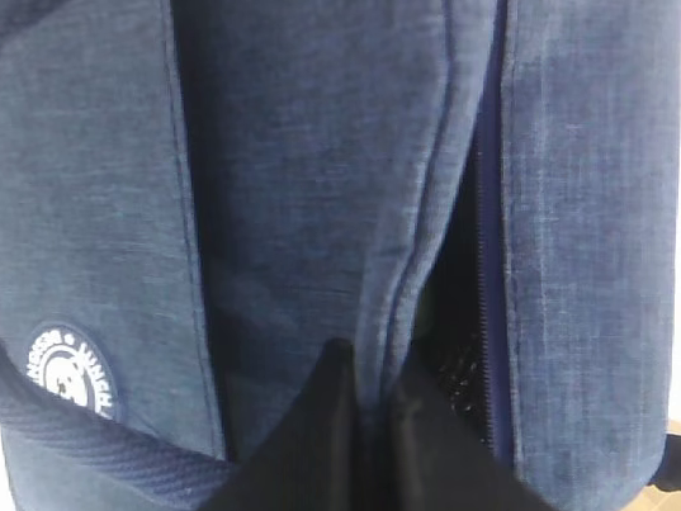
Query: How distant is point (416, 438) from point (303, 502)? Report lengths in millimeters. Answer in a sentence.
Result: Point (416, 438) lies at a distance from point (303, 502) of about 20 mm.
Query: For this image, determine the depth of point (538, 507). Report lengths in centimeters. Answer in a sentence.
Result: The range from the camera to point (538, 507) is 6.9 cm.
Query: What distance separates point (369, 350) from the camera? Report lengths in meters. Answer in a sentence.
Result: From where the picture was taken, point (369, 350) is about 0.108 m away.
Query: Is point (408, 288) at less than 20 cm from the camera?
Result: yep
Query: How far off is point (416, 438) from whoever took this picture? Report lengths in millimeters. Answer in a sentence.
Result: The depth of point (416, 438) is 84 mm.
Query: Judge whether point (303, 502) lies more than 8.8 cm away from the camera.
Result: nope
